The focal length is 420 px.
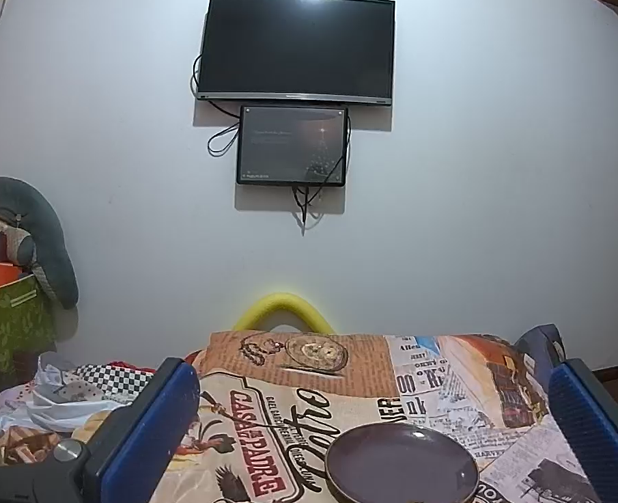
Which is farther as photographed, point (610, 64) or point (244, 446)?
point (610, 64)

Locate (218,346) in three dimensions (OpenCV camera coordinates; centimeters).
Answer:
(-19.7, 20.0, 87.0)

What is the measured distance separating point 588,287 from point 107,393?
1.978m

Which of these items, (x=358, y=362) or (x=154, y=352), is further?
(x=154, y=352)

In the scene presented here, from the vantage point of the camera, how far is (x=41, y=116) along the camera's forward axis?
1.469m

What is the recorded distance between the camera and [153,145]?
1.514 m

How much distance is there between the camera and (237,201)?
1.556 metres

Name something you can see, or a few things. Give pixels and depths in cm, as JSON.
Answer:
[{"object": "empty purple plate", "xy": [401, 467], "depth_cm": 48.7}]

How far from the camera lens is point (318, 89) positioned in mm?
1440

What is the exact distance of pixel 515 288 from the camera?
64.87 inches

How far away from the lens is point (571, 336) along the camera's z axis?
1700 mm

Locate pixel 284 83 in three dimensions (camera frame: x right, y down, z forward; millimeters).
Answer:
(-102, -600, 1434)

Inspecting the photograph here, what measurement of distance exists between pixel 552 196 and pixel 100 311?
198.7 centimetres

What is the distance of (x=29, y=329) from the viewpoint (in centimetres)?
133.8

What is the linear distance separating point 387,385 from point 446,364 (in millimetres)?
130

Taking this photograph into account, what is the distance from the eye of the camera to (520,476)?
44.0cm

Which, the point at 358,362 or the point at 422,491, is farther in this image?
the point at 358,362

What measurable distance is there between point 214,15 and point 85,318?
1.306 metres
